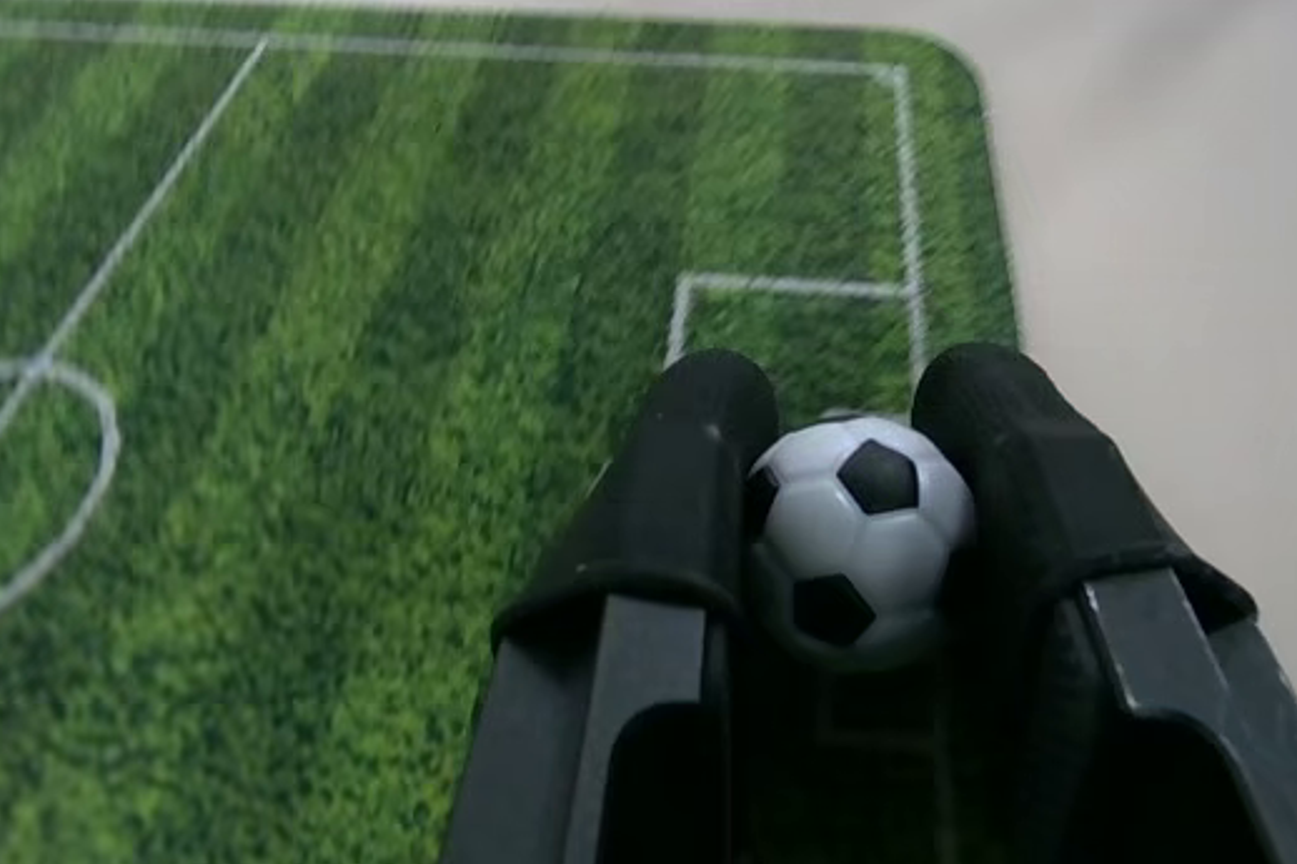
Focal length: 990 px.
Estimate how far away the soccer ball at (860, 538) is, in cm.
7.9
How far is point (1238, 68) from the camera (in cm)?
18.0
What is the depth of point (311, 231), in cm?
14.0
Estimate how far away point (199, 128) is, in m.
0.15
